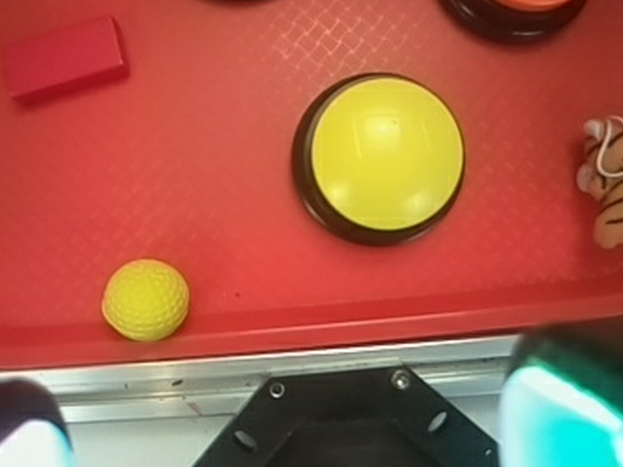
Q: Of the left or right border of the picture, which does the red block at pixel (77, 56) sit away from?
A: Right.
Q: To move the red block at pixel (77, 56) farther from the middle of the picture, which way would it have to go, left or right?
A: Left.
